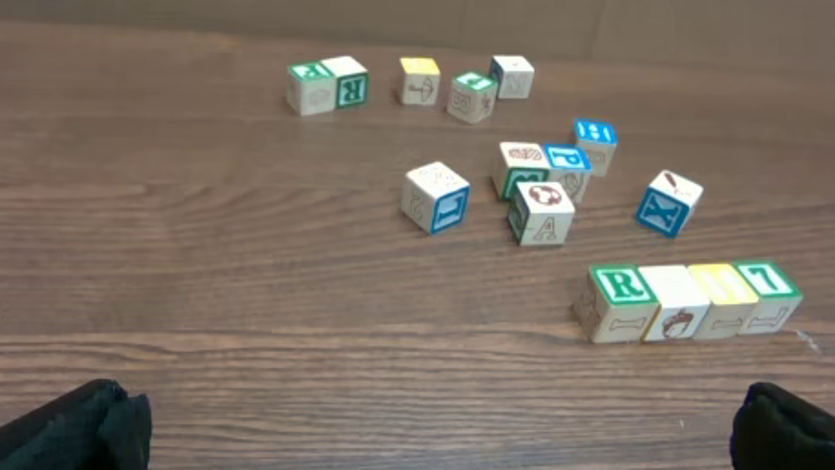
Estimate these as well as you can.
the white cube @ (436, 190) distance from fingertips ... 27.2 cm.
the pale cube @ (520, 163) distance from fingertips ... 31.9 cm.
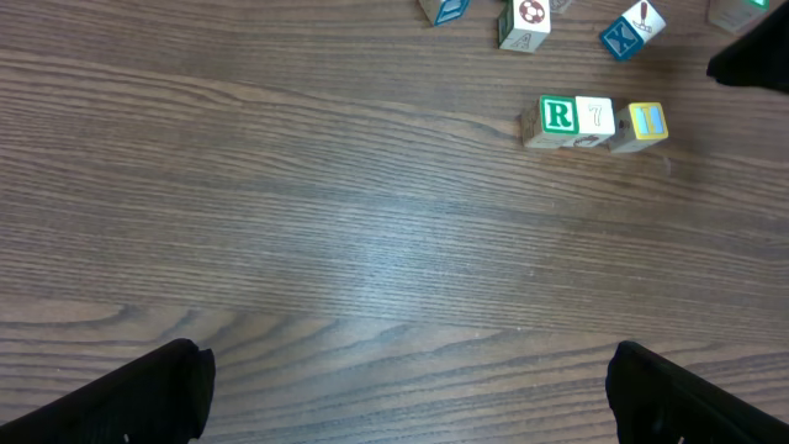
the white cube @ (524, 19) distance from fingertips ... 30.1 cm.
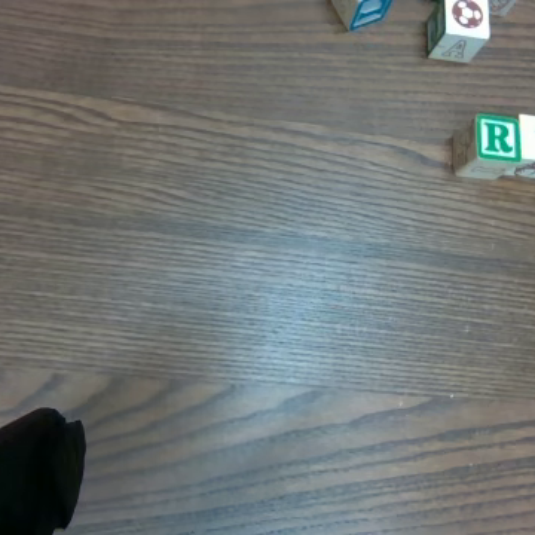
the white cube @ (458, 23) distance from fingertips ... 30.1 cm.
